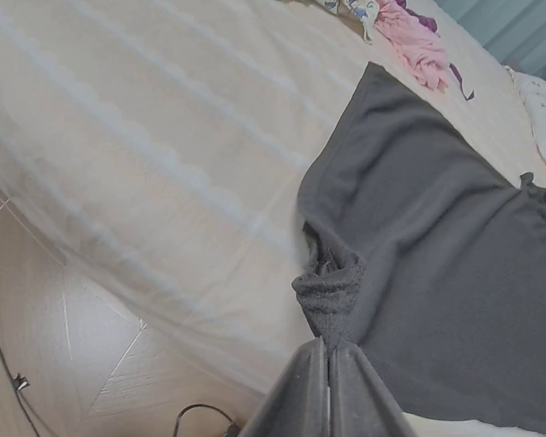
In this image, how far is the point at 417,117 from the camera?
0.342m

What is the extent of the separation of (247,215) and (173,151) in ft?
0.245

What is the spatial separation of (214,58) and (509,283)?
0.459 m

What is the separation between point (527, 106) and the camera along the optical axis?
28.33 inches

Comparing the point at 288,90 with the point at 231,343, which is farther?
the point at 288,90

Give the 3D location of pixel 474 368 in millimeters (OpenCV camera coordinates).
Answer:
(196, 158, 222)

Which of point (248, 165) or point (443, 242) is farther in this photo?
point (443, 242)

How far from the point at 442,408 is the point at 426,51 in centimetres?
52.9

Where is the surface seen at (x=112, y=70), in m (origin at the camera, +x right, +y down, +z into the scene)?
(-0.145, -0.124, 0.217)

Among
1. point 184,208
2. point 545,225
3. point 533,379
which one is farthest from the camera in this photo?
point 545,225

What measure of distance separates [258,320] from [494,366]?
10.34 inches

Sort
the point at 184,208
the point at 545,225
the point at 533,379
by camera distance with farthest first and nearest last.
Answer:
the point at 545,225, the point at 533,379, the point at 184,208

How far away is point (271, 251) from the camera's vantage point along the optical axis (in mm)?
210

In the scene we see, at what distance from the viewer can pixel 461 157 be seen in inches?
14.17

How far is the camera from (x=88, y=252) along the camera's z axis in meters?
0.213

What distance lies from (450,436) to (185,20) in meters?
0.520

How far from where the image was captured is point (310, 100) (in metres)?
0.294

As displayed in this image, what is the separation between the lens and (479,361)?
0.226 meters

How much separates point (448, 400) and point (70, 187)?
1.179ft

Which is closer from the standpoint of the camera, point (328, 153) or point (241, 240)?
point (241, 240)

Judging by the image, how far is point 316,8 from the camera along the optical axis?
0.395m

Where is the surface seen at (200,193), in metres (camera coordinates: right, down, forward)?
(-0.053, -0.017, 0.207)

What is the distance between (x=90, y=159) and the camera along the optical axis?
190mm
